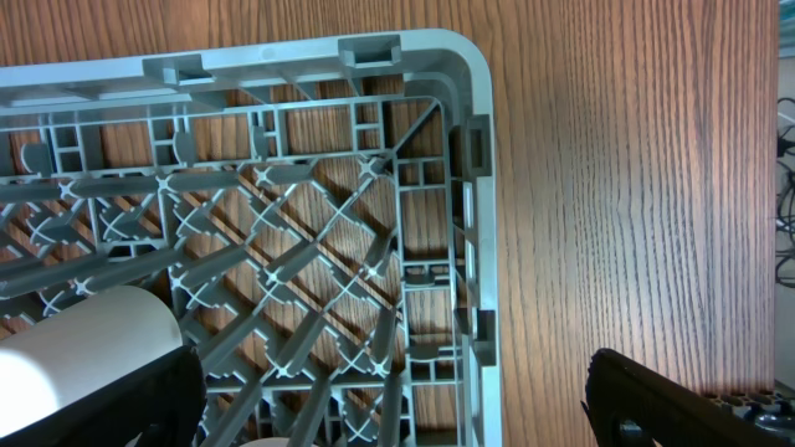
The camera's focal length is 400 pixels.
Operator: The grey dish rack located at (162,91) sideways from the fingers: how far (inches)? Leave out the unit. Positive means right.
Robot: -5.2
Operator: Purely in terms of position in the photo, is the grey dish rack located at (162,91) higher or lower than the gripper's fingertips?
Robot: higher
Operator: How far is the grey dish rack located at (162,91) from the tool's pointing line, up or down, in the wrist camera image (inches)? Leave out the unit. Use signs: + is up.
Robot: +1.7
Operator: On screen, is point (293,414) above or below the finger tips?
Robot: below
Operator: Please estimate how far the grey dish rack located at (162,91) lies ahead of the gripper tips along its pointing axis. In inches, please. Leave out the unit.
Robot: 6.5
